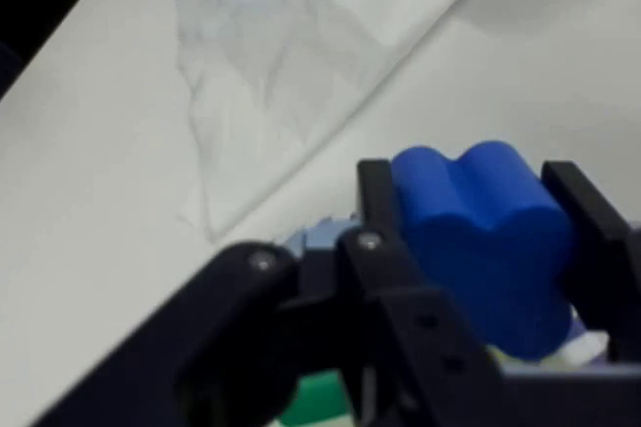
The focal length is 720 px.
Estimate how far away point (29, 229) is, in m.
0.312
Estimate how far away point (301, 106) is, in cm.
28.5
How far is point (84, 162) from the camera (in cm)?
31.4
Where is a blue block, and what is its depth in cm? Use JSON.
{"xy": [487, 252], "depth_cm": 14.7}
